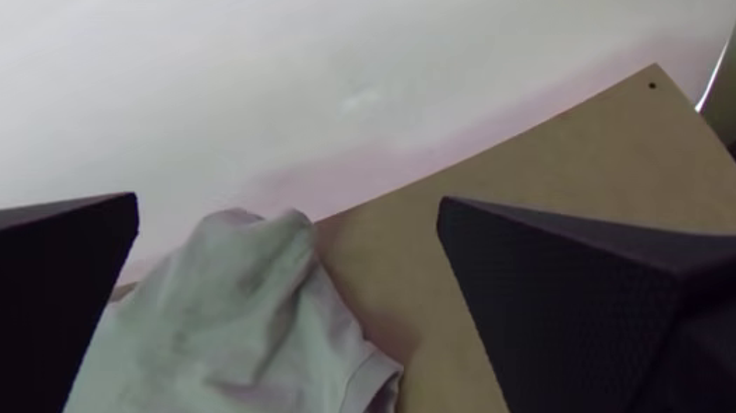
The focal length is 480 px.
<question>What's the camera's distance to point column 45, row 186?
Options: 68 cm | 45 cm | 20 cm | 30 cm</question>
<answer>30 cm</answer>
<question>What's the range from the camera to point column 387, row 91?
Options: 34 cm | 16 cm</question>
<answer>34 cm</answer>
<question>Does the camera see point column 518, row 18 at a greater distance than point column 407, row 186?
Options: Yes | No</question>
<answer>No</answer>
<question>How far is point column 520, row 21 from me, looking through this camera?
Options: 33 cm | 22 cm</question>
<answer>33 cm</answer>
<question>Report the point-to-point distance between point column 387, row 91 and point column 407, row 186.
Options: 4 cm | 8 cm</question>
<answer>8 cm</answer>
<question>Judging from the image, how far is point column 45, row 186 from point column 520, row 21?
Options: 60 cm | 38 cm | 24 cm</question>
<answer>38 cm</answer>
